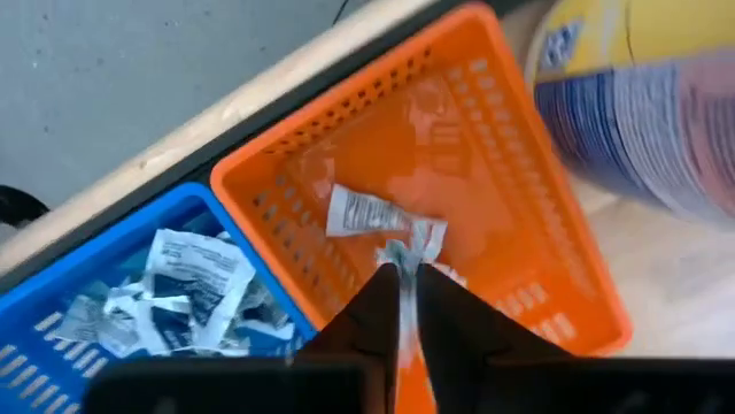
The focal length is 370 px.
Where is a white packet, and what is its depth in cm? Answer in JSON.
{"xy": [192, 258], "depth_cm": 16.8}
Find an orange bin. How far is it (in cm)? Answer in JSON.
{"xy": [422, 132], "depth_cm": 17.7}
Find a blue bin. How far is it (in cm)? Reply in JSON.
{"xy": [49, 366], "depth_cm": 18.6}
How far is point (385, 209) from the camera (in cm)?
18.5
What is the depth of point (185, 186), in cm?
13.2
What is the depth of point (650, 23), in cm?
10.7
